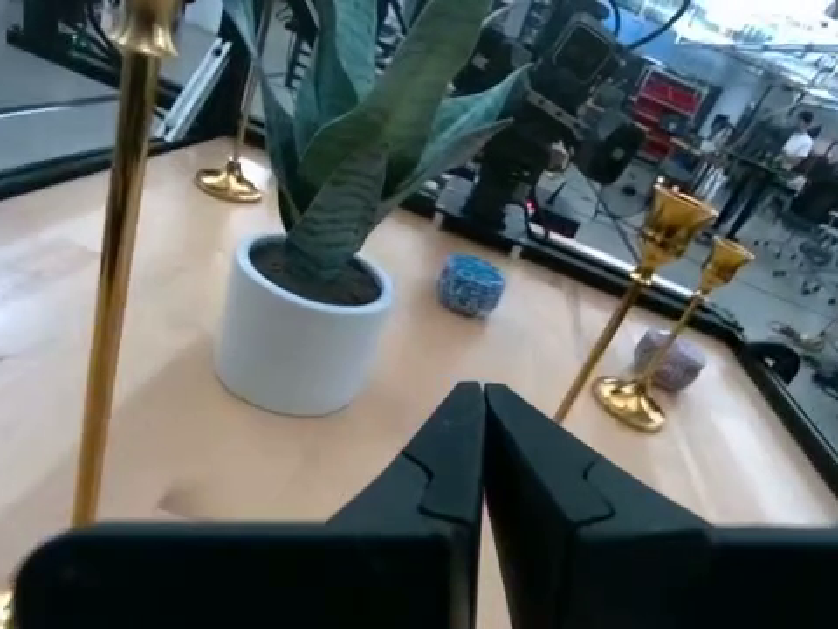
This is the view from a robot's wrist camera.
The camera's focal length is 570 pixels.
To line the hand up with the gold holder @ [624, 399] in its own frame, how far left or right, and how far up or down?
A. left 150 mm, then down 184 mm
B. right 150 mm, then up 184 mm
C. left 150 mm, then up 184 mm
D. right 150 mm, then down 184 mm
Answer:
D.
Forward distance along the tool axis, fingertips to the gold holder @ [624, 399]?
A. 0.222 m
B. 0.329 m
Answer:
B.
